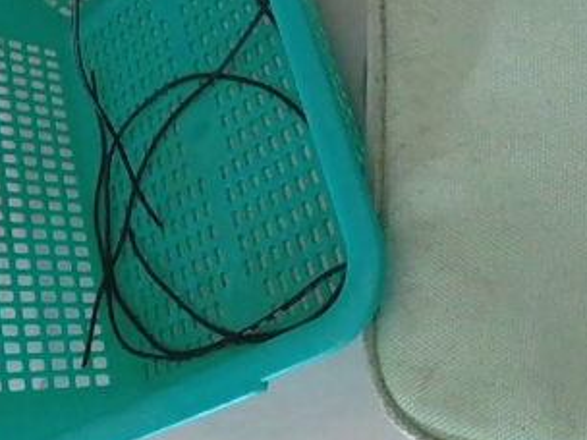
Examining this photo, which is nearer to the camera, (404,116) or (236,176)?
(404,116)

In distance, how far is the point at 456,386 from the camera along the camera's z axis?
254 mm

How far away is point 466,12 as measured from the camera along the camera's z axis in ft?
0.916

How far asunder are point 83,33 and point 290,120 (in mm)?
209

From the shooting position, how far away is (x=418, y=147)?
0.921 feet

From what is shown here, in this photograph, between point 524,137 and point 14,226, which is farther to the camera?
point 14,226

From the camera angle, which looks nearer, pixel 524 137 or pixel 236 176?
pixel 524 137

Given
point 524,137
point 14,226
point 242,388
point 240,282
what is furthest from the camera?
point 14,226

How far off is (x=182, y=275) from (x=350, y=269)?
0.663ft

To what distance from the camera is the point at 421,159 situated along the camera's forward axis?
27.9 cm

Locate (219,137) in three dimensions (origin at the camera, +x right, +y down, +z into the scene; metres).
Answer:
(-0.045, -0.049, 0.449)

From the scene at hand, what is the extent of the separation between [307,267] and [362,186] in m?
0.136

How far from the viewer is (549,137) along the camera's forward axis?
25.8 cm

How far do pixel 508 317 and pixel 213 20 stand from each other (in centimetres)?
29.3

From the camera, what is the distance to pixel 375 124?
28.9 cm

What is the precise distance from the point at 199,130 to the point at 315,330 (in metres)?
0.220

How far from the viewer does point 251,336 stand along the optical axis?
0.405m

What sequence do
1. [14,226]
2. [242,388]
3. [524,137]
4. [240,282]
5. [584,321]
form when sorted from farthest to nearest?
[14,226], [240,282], [242,388], [524,137], [584,321]

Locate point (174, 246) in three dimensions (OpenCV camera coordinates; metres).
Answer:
(-0.072, 0.016, 0.454)

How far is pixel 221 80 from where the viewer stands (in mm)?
456

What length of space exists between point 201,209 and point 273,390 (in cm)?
11.5

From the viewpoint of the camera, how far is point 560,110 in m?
0.257

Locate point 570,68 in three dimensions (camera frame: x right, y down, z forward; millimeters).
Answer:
(91, -50, 257)
